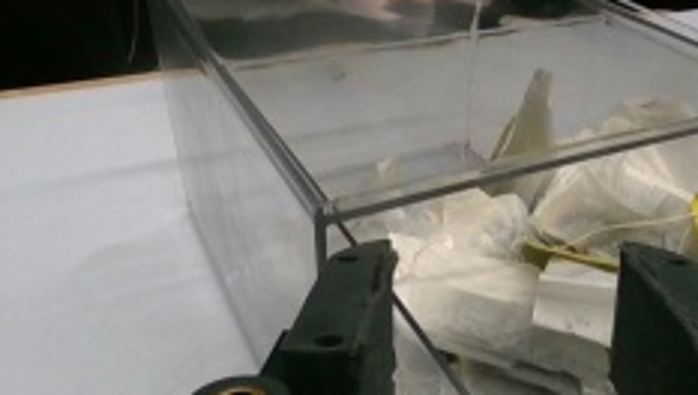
The distance from the camera to point (349, 130) comes out to 33.4 centimetres.
Of point (582, 354) and point (133, 261), the one farther from the camera is point (133, 261).
The depth gap between point (178, 25) and the farther point (109, 303) is 5.1 centimetres.
Between point (88, 25) and point (202, 219), the one that comes first in depth is point (202, 219).
The Euclidean distance from point (88, 25) to point (349, 130) measures 154.0 centimetres.
The segment joining point (109, 303) and point (202, 219) has a length of 4.9 centimetres.
